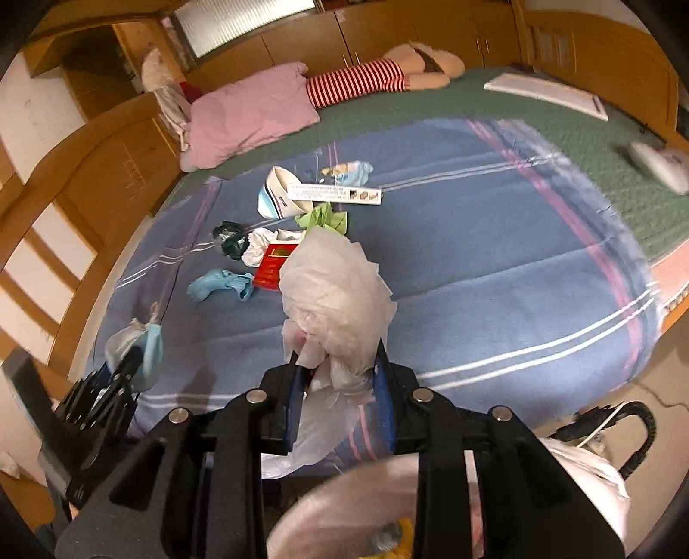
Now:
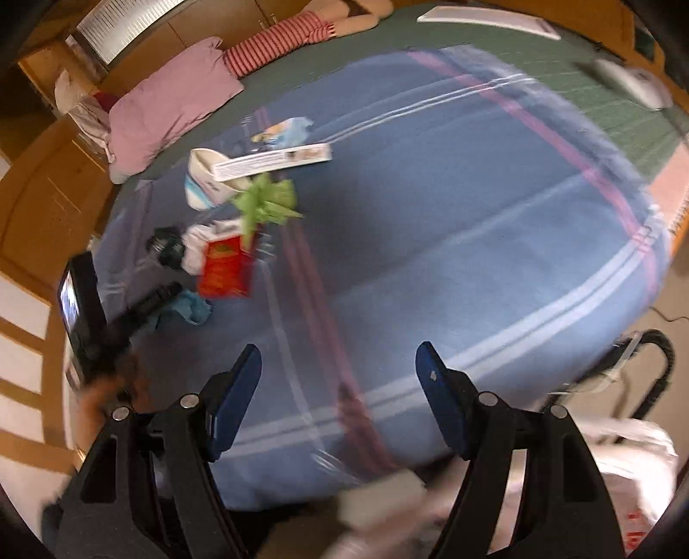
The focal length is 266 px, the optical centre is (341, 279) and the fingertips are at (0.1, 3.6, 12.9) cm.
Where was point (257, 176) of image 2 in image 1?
[321, 203]
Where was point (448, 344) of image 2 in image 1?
[437, 360]
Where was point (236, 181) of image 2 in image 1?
[303, 202]
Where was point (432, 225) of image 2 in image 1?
[449, 269]
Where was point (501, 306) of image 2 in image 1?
[488, 342]
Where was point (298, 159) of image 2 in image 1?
[356, 198]
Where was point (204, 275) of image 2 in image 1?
[259, 268]
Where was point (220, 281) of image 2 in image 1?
[271, 275]
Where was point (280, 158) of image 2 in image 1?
[343, 193]
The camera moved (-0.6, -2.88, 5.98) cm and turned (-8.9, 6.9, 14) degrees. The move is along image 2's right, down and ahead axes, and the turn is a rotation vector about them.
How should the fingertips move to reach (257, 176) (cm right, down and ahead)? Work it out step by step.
In image 1: (321, 203)
Lens distortion: too large to triangulate
Estimated depth ~ 26.6 cm
Right of the camera ~ -9.2 cm
Down from the camera ~ -11.3 cm
From the fingertips = (right, down, depth) - fingertips = (-9.2, -11.3, 26.6) - (0.1, 3.6, 12.9) = (-9.3, -14.9, 13.7) cm
Would closing now pinch that exact spot? no
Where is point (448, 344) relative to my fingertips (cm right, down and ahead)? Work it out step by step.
In image 1: (437, 360)
Lens distortion: small
Without the rotation = (437, 360) rotated by (8.9, -6.9, -14) degrees = (411, 295)
Shift in y = 295 - 344 = -49 px
Pixels from centre = 295 - 279 = 16 px
Depth = (focal length * move down - pixels from centre * move ahead) / shift = (266 * (-2.88) - 16 * 5.98) / (-49) = (-766.08 - 95.68) / (-49) = -861.76 / (-49) = 17.6 cm
Right of the camera ~ 7.7 cm
Down from the camera ~ 4.7 cm
From the fingertips = (right, down, depth) - fingertips = (7.7, 4.7, 17.6) - (0.1, 3.6, 12.9) = (7.6, 1.1, 4.7) cm
Would closing now pinch that exact spot? no
